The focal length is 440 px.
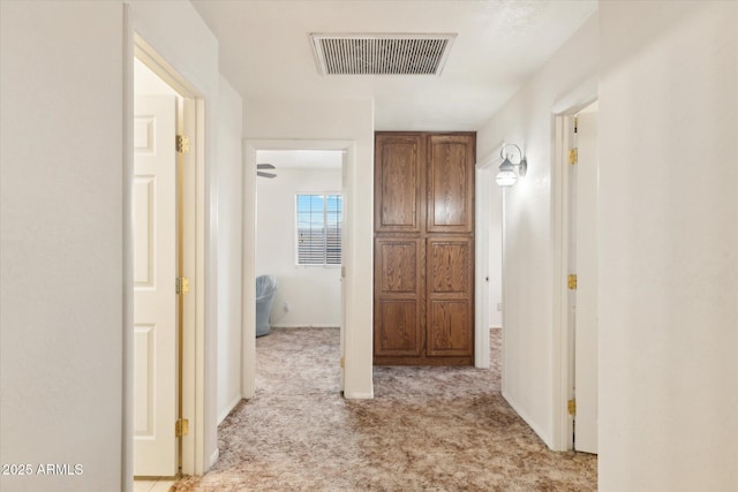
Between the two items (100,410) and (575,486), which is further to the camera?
(575,486)

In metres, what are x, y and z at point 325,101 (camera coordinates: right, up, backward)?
(-0.36, 1.22, -3.71)

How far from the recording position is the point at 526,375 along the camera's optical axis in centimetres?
329

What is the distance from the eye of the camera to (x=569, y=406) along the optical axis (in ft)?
9.05

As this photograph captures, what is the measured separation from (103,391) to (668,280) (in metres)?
1.84

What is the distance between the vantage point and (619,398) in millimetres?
1602

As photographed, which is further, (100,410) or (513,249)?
(513,249)

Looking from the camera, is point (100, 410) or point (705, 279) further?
point (100, 410)

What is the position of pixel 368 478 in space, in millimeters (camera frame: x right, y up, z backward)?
(-3, -1279, -2410)

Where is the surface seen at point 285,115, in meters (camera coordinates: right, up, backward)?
(-0.71, 1.10, -3.72)

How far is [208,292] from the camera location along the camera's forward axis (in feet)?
8.01

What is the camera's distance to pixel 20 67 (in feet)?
3.55

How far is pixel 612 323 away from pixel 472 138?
139 inches

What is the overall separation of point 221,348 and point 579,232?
8.42ft

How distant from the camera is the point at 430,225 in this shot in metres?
4.83

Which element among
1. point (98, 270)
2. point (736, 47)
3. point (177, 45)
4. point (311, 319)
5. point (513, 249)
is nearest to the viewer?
point (736, 47)

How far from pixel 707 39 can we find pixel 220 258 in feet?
9.46

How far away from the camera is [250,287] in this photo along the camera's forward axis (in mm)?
3732

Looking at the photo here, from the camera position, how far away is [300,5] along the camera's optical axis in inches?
87.2

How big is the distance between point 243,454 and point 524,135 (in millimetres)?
2975

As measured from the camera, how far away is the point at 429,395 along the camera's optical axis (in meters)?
3.81

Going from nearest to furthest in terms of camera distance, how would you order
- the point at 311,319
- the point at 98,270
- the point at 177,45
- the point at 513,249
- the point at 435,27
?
1. the point at 98,270
2. the point at 177,45
3. the point at 435,27
4. the point at 513,249
5. the point at 311,319

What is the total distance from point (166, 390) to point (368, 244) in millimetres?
1912
